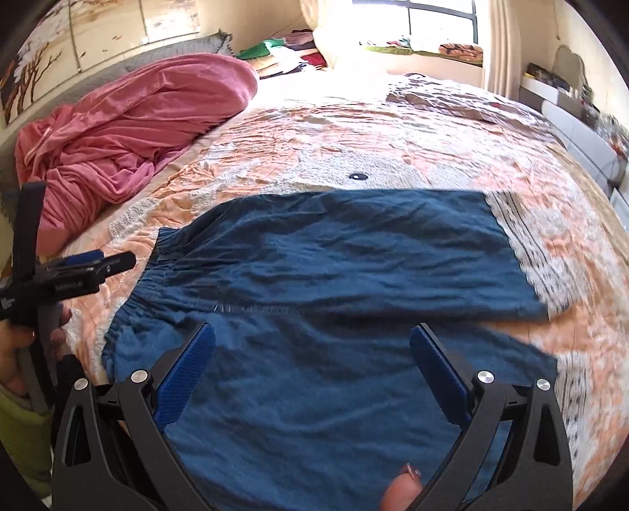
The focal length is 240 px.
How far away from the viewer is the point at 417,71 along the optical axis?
6.009 ft

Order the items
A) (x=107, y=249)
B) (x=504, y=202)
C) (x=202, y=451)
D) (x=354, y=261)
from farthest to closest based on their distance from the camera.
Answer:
1. (x=107, y=249)
2. (x=504, y=202)
3. (x=354, y=261)
4. (x=202, y=451)

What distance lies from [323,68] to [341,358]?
8.501 feet

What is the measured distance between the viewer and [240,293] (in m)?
0.221

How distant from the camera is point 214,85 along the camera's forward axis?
601mm

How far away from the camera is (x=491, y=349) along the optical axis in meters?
0.152

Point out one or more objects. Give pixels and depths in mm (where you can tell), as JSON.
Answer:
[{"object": "bed", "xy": [393, 134], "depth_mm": 468}, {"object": "pink blanket", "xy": [130, 130], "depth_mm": 477}, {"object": "broad white lace cuff", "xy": [523, 244]}]

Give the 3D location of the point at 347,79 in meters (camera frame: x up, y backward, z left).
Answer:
(1.012, -1.082, -0.199)

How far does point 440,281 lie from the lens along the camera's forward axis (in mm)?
203

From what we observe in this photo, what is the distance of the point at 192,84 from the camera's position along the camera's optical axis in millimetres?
553

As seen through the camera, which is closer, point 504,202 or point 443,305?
point 443,305

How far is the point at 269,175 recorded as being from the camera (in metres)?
0.395

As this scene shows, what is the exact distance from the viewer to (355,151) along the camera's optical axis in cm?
42.1

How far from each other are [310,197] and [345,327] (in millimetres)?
184

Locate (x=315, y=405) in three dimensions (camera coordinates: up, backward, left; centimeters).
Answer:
(-10.5, -15.1, -0.2)

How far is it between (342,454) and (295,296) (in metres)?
0.135

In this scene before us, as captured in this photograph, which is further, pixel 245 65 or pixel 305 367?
pixel 245 65

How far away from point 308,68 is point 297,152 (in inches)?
73.99
